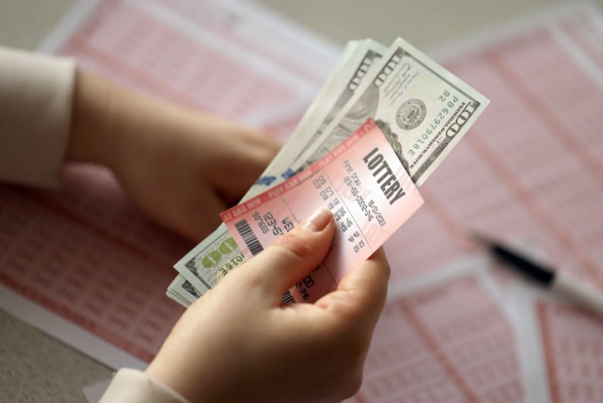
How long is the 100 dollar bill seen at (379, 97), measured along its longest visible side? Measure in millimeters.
~156 mm.
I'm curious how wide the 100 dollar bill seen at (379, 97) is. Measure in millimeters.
~62 mm.
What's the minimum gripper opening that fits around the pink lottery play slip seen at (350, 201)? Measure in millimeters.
~49 mm.
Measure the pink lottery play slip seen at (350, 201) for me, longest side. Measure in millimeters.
~82 mm.
